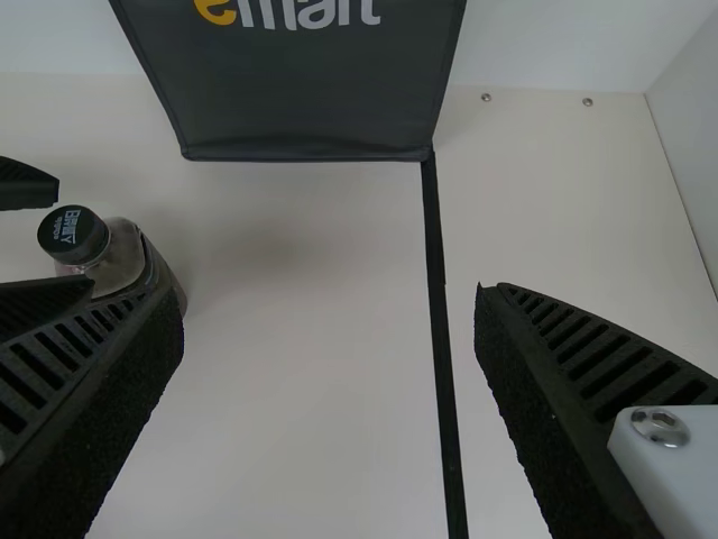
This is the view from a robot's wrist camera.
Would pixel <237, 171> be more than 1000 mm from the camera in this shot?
nope
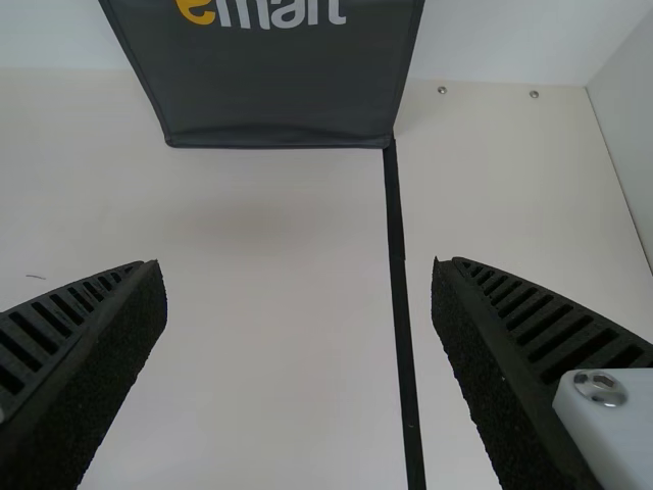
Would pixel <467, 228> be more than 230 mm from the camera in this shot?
yep
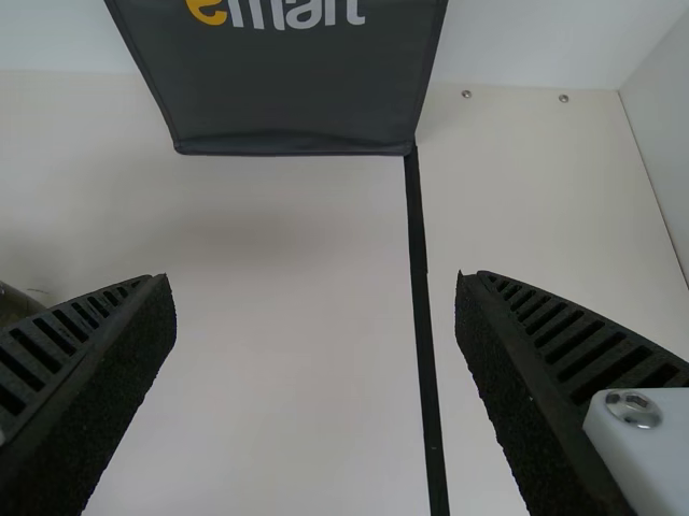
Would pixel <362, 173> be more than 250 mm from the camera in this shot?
yep
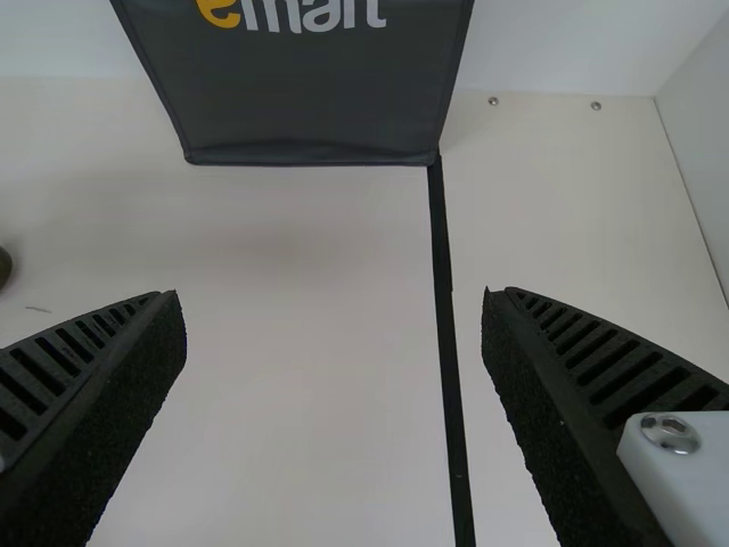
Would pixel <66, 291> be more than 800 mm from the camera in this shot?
nope
